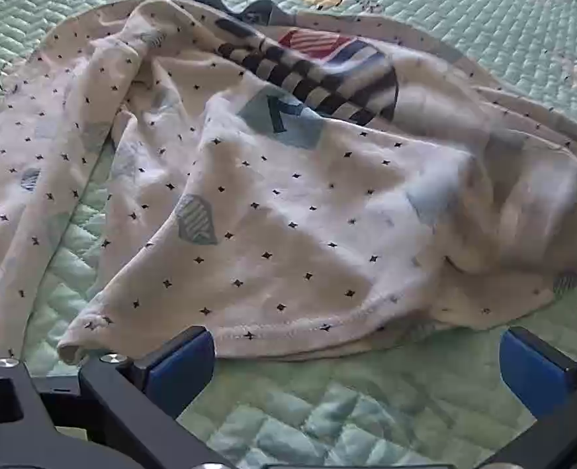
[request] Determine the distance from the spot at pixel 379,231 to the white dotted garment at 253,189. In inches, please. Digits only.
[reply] 2.9
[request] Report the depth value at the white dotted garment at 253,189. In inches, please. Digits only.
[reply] 10.8
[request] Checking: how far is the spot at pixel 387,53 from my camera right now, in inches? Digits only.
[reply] 13.4
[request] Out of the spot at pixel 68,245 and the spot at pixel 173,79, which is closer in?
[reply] spot at pixel 68,245
